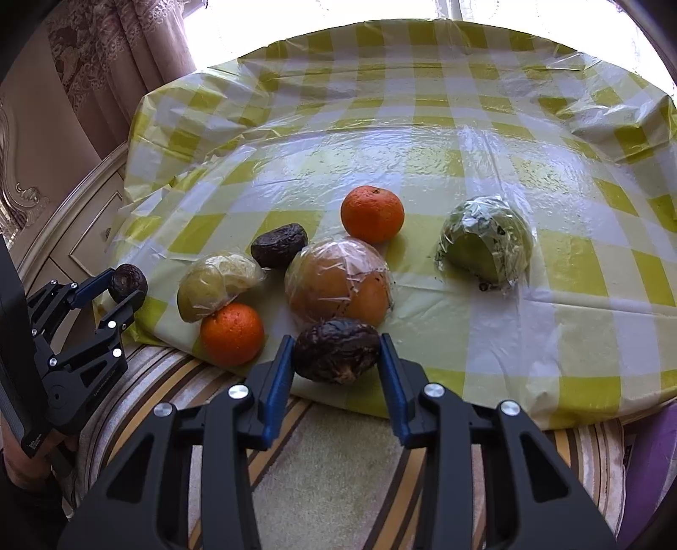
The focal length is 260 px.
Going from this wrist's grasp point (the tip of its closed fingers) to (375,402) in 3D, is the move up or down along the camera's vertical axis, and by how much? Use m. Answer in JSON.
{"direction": "down", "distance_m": 0.024}

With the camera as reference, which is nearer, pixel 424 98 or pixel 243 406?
pixel 243 406

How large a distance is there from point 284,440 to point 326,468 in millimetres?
26

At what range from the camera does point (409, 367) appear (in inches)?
3.63

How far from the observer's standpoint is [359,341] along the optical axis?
103 mm

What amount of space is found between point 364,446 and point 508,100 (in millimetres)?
505

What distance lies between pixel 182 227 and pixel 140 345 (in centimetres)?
14.1

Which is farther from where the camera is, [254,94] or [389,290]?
[254,94]

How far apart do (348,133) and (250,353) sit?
0.291m

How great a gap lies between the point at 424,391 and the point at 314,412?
0.067m

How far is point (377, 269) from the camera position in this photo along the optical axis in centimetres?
13.2

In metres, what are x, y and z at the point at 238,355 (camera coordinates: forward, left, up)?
(0.130, 0.054, -0.041)

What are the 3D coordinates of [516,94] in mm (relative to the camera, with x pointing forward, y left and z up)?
(285, -310, 320)

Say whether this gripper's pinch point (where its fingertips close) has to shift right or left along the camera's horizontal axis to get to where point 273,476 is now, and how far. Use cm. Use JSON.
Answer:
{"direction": "left", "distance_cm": 3.0}

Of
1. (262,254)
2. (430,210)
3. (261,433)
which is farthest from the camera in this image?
(430,210)

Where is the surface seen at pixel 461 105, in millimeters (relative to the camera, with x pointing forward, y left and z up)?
(312, -197, 276)

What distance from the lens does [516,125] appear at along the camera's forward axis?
252 millimetres

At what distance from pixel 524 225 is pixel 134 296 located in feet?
0.955

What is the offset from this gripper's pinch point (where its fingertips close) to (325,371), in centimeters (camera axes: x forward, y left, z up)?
(-2.5, 0.6, -0.2)

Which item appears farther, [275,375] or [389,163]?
[389,163]

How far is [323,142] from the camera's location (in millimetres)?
299

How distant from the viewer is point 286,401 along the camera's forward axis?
0.090 m

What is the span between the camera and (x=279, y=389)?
0.084 meters

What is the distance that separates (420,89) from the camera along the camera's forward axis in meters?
0.357

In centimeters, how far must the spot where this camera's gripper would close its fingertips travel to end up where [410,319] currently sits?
4.2

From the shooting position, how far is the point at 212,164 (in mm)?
345

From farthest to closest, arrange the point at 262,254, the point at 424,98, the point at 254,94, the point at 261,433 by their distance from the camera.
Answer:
the point at 254,94 → the point at 424,98 → the point at 262,254 → the point at 261,433
